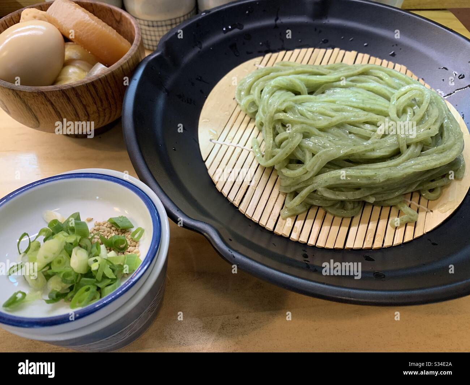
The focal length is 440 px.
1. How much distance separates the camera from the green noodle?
30.8 centimeters
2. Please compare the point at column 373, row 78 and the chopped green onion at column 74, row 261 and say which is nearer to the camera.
The chopped green onion at column 74, row 261
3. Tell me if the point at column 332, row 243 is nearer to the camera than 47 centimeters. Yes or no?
Yes
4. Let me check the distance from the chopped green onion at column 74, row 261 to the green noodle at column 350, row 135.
20.0 centimeters
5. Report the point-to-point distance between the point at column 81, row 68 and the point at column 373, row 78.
22.0 centimeters
